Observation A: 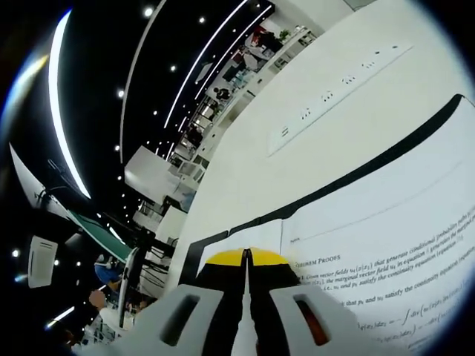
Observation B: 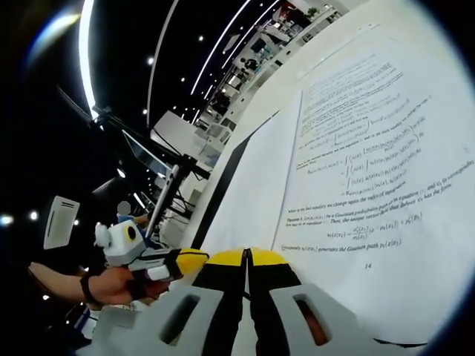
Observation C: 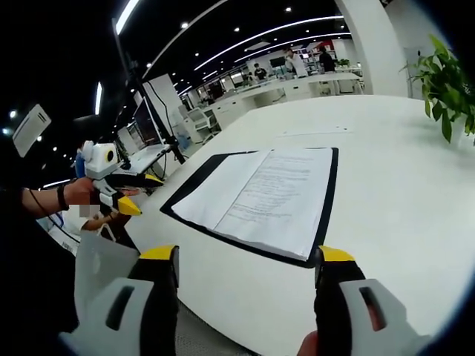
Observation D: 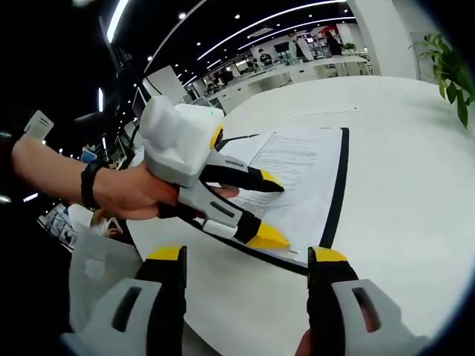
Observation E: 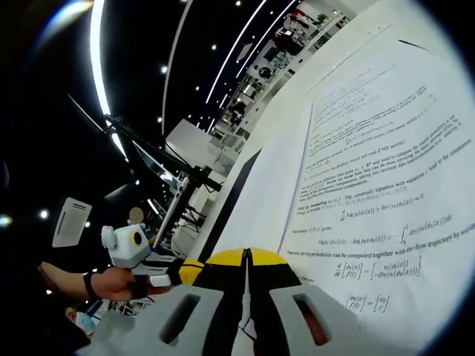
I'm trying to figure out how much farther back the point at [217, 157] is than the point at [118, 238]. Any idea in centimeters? roughly 397.1 centimetres
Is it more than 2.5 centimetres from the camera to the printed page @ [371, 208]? yep
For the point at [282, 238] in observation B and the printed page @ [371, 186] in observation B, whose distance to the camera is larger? the point at [282, 238] in observation B
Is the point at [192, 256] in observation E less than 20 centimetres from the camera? nope
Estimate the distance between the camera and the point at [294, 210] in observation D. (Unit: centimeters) roughly 20.2 centimetres
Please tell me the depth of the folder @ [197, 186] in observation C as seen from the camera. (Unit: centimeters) roughly 49.1 centimetres
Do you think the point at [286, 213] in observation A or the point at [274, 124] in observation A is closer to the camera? the point at [286, 213] in observation A
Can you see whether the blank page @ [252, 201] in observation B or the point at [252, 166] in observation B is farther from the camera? the point at [252, 166] in observation B
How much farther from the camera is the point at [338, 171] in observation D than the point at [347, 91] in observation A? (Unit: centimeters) 9.2 centimetres
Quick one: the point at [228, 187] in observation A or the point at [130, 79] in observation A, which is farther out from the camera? the point at [130, 79] in observation A
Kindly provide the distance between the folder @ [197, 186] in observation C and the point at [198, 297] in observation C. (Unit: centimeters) roughly 34.9 centimetres
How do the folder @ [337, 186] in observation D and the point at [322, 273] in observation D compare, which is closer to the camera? the point at [322, 273] in observation D
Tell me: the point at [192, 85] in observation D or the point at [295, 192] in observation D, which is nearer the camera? the point at [295, 192] in observation D
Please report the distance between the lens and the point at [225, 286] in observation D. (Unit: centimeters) roughly 17.2 centimetres
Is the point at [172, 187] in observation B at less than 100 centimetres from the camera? yep
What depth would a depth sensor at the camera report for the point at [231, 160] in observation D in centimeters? roughly 21.7 centimetres
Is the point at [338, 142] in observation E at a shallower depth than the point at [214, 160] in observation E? yep
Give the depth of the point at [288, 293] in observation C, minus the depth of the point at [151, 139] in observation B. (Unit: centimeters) -41.2 centimetres
